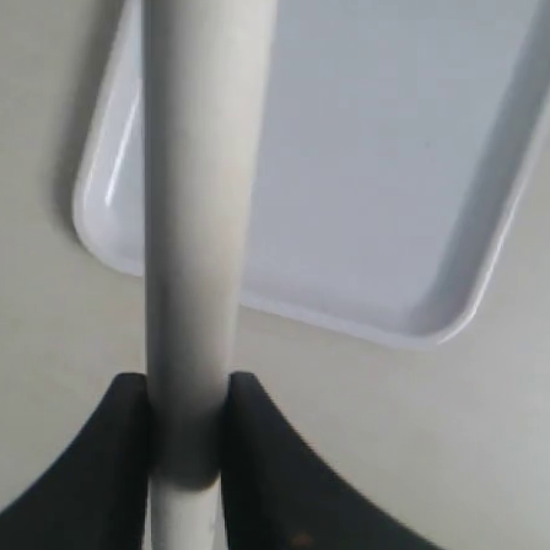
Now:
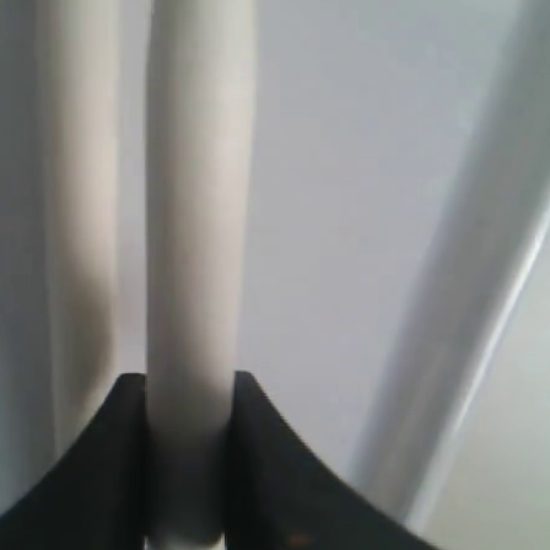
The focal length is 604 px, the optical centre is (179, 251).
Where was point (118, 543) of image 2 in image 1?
on the gripper
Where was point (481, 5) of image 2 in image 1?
out of view
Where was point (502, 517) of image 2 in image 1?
out of view
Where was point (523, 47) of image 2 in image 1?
out of view
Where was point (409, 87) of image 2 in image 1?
out of view
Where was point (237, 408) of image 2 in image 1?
on the gripper
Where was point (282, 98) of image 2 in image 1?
out of view
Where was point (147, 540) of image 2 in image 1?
on the gripper
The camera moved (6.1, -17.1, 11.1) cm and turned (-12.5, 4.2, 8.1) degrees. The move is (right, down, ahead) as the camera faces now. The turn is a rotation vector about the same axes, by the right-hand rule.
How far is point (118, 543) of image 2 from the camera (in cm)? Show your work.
Match in image 1: it moves with the camera, so can't triangulate
Estimated depth ≈ 6.8 cm
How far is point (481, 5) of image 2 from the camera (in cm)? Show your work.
Match in image 1: out of view, so can't triangulate
Estimated depth ≈ 11.8 cm
